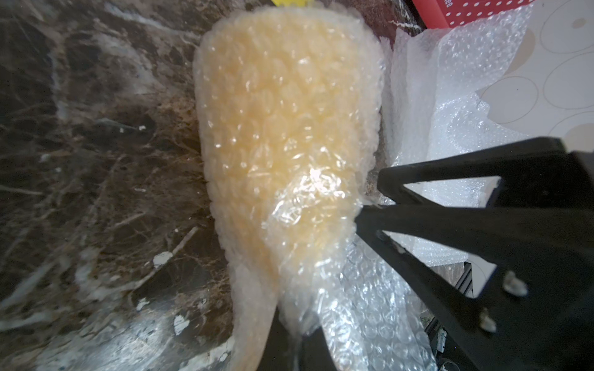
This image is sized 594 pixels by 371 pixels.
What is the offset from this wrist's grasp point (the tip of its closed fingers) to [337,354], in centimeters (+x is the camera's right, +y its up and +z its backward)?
(2.2, -3.1, -1.1)

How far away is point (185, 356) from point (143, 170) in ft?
0.349

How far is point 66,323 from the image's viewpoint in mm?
95

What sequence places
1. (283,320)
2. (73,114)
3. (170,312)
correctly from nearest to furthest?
(283,320)
(73,114)
(170,312)

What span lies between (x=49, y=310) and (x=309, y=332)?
0.380 ft

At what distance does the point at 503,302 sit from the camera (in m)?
0.074

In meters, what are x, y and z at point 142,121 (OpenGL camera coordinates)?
(-0.084, 0.034, -0.116)

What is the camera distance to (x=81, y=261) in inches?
3.89

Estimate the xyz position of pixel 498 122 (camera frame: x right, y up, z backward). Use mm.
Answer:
(523, 149, -530)

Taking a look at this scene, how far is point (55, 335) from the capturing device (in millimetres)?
93

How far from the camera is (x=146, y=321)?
0.373 feet

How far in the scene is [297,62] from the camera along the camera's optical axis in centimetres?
6.8

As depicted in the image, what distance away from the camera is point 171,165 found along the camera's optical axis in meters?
0.124

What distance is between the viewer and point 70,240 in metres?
0.097

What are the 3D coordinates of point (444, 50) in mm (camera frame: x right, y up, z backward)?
(162, 136, -223)

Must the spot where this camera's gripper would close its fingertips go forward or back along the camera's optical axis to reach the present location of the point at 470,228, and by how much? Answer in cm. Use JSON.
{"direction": "back", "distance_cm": 2.2}

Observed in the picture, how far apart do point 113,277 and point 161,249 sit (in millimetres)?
23

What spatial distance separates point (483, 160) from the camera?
10.3cm

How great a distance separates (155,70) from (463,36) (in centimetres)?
28.1

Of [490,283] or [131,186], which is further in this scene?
[131,186]

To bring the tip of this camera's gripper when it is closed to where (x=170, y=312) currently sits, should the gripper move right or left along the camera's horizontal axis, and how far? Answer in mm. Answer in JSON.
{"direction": "left", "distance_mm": 72}

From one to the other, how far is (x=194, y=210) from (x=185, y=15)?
11.6cm

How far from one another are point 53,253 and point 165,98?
0.089 meters

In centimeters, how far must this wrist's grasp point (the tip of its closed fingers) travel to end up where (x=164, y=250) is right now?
8.1

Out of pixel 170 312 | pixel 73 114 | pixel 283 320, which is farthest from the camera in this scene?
pixel 170 312

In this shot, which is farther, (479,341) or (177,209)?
(177,209)

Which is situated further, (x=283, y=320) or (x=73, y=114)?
(x=73, y=114)
